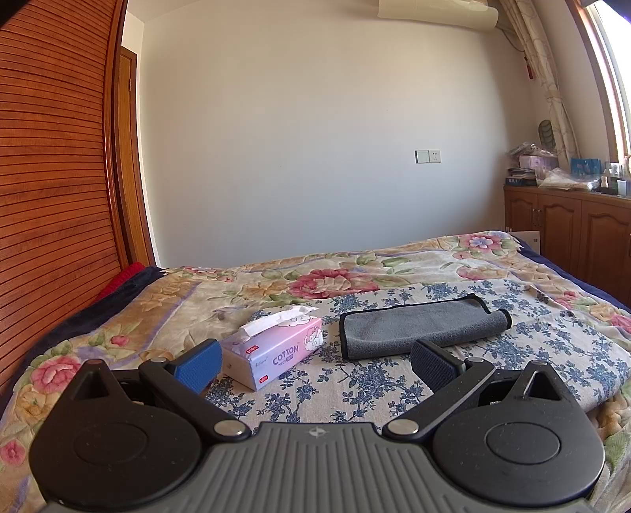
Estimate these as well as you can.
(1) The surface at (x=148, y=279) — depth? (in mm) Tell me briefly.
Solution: The depth of the surface at (x=148, y=279) is 845 mm.
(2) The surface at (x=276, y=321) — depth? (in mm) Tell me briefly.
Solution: The depth of the surface at (x=276, y=321) is 390 mm.
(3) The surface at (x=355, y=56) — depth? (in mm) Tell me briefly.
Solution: The depth of the surface at (x=355, y=56) is 1443 mm.
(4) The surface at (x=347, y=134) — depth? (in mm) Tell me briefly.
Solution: The depth of the surface at (x=347, y=134) is 1597 mm.
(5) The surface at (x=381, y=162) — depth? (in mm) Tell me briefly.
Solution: The depth of the surface at (x=381, y=162) is 1639 mm.
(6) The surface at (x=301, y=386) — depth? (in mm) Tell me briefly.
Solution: The depth of the surface at (x=301, y=386) is 370 mm.
